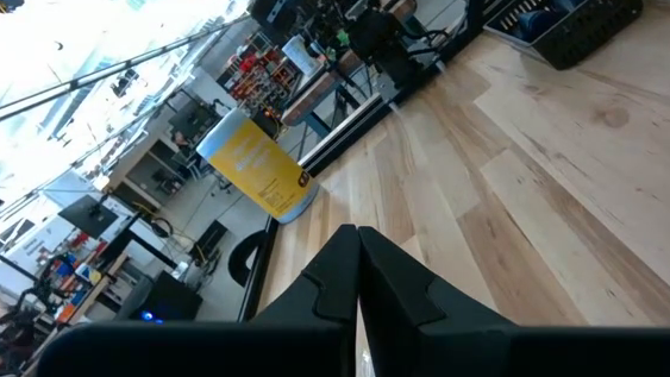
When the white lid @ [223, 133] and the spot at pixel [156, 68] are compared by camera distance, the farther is the spot at pixel [156, 68].
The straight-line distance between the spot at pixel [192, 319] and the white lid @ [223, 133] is 3.37 m.
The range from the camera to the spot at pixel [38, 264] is 3.74 m.
